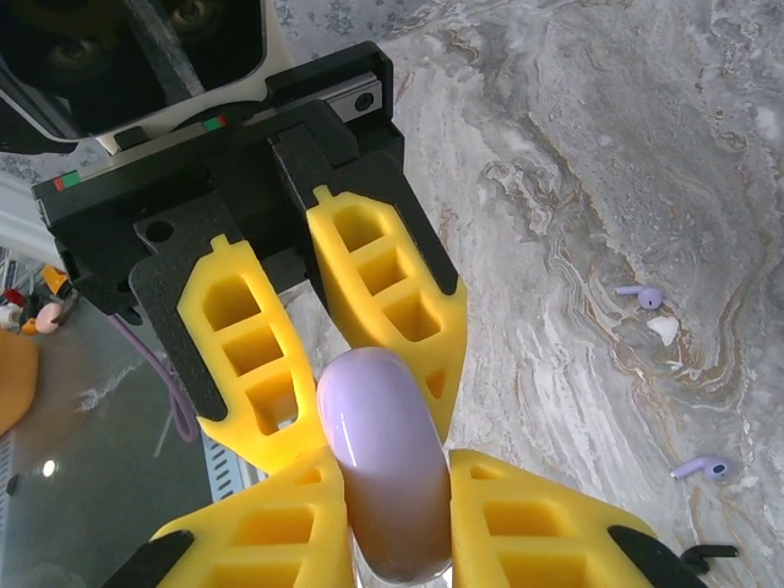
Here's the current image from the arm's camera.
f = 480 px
Which side of the image centre is crowded by the small lilac earbud located at [717, 468], right or left?
1. right
2. left
Answer: 1.
If this photo were flipped left-to-right, on which side would the small lilac earbud located at [717, 468] appear, right or left?
1. left
2. right
Answer: 1.
